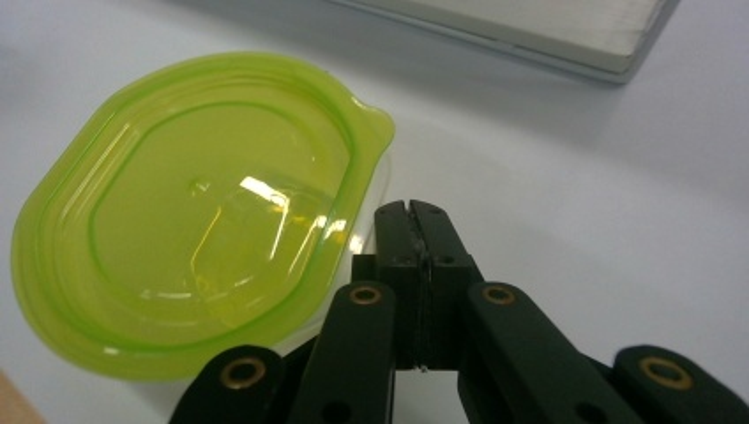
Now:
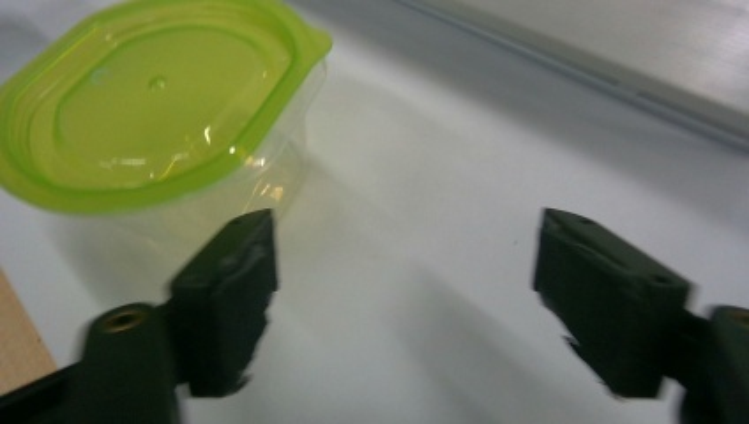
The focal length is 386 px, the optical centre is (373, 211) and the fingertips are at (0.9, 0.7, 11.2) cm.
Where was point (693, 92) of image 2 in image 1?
[564, 40]
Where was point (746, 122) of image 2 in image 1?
[610, 59]
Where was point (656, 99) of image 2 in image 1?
[532, 49]
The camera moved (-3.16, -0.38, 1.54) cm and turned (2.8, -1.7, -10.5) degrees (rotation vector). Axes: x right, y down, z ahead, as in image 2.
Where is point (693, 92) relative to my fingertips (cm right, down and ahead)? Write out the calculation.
Same point in image 1: (564, 40)
Lens distortion: small
Without the rotation = (564, 40) rotated by (-2.8, 1.7, 10.5) degrees = (601, 98)
Disparity in x = 601 - 693 = -92 px
Pixels from centre = 601 - 373 = 228 px
Depth = (focal length · move right - pixels from centre · move ahead) / disparity = (386 · (-3.16) - 228 · 1.54) / (-92) = (-1219.76 - 351.12) / (-92) = -1570.88 / (-92) = 17.1 cm
Right of the camera = (x - centre x) · depth / focal length = (693 - 373) · 17.1 / 386 = 14.2 cm
Down from the camera = (y - centre y) · depth / focal length = (92 - 211) · 17.1 / 386 = -5.3 cm
Offset = (right, down, depth) - fingertips = (14.2, -5.3, 17.1) - (0.9, 0.7, 11.2) = (13.3, -6.0, 5.9) cm
Between the fingers? no
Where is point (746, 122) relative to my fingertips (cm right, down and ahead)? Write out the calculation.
Same point in image 1: (610, 59)
Lens distortion: small
Without the rotation = (610, 59) rotated by (-2.8, 1.7, 10.5) degrees = (645, 124)
Disparity in x = 645 - 746 = -101 px
Pixels from centre = 645 - 373 = 272 px
Depth = (focal length · move right - pixels from centre · move ahead) / disparity = (386 · (-3.16) - 272 · 1.54) / (-101) = (-1219.76 - 418.88) / (-101) = -1638.64 / (-101) = 16.2 cm
Right of the camera ≈ 15.8 cm
Down from the camera ≈ -3.8 cm
Offset = (right, down, depth) - fingertips = (15.8, -3.8, 16.2) - (0.9, 0.7, 11.2) = (14.9, -4.5, 5.0) cm
Between the fingers? no
